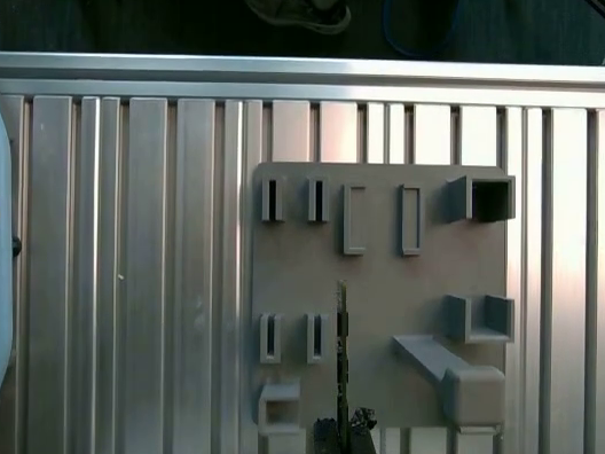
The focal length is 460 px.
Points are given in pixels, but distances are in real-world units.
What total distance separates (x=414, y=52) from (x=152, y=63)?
0.958 m

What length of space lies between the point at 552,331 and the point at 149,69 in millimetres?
403

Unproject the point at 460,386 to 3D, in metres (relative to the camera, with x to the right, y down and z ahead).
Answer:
(0.082, 0.084, 0.232)

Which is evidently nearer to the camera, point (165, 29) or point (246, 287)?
point (246, 287)

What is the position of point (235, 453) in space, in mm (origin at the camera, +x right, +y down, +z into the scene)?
(-55, 187, 366)

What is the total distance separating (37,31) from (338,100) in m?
1.125

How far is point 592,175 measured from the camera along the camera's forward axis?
0.384 metres

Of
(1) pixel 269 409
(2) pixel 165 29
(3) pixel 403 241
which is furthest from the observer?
(2) pixel 165 29

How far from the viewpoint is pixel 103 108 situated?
0.381 metres

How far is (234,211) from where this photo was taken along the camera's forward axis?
0.376 metres

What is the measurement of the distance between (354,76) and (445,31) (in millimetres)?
954

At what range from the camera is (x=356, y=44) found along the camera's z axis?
118.4cm

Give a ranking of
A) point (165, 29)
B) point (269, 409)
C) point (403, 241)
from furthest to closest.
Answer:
1. point (165, 29)
2. point (403, 241)
3. point (269, 409)

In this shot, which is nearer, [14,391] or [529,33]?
[14,391]

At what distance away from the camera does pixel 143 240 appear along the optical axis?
1.230 feet

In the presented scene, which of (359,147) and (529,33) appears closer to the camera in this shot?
(359,147)

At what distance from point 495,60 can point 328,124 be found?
3.299 feet

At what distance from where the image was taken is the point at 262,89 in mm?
383

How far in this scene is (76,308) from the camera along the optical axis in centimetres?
37.2

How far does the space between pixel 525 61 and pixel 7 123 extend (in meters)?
1.212

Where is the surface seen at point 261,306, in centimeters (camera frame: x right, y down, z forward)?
(-3.3, 6.5, 36.9)

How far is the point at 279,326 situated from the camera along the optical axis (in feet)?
1.143

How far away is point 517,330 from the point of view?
376 mm
